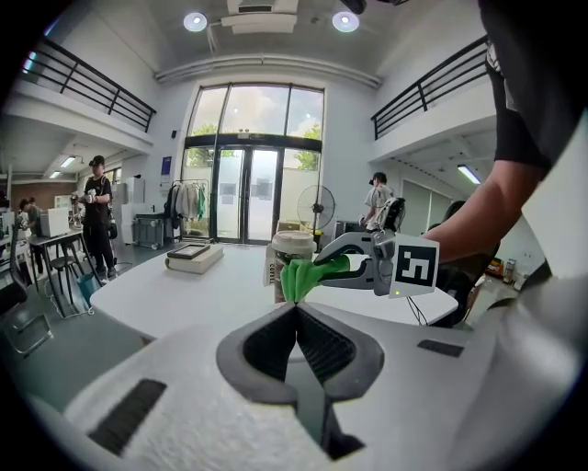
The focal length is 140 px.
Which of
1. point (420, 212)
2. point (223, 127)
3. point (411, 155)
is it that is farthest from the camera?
point (420, 212)

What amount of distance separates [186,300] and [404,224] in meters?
4.690

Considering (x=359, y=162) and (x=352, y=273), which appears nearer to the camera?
(x=352, y=273)

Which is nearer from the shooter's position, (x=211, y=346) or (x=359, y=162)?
(x=211, y=346)

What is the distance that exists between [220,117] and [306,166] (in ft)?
8.647

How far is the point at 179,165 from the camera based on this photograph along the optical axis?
8.820 ft

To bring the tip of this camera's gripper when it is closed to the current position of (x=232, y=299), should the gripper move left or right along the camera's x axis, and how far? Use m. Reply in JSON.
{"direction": "left", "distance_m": 0.166}

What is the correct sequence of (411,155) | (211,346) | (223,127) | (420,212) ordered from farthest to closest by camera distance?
(420,212) > (223,127) > (411,155) > (211,346)

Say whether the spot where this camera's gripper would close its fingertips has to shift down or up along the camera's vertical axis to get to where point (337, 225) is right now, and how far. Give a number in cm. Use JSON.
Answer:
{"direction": "up", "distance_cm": 23.3}

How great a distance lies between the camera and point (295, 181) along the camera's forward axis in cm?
324.4

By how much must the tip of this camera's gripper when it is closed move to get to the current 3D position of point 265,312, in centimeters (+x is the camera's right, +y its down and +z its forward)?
(-7.3, 12.8, 18.3)

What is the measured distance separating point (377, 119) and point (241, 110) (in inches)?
138.75

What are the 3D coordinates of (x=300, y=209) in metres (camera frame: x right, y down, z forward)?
(0.159, -0.577, 3.179)

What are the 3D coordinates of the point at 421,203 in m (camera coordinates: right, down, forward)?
(3.932, -0.939, 3.347)

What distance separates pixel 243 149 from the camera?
2.955 meters

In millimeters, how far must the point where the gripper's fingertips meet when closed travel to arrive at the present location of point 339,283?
145

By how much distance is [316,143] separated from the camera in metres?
3.044

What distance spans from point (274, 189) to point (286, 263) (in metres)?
3.200

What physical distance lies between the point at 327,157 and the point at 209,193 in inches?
115.85

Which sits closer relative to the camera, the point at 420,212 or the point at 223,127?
the point at 223,127

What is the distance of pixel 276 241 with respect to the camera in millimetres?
256

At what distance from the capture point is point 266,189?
10.533ft

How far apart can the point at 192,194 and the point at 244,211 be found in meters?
1.260

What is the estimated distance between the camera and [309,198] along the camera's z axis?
3131 mm

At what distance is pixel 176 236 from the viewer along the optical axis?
2908 millimetres

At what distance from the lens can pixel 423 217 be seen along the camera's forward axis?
3.434m

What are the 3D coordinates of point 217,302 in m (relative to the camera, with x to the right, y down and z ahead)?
(-0.191, 0.170, 0.300)
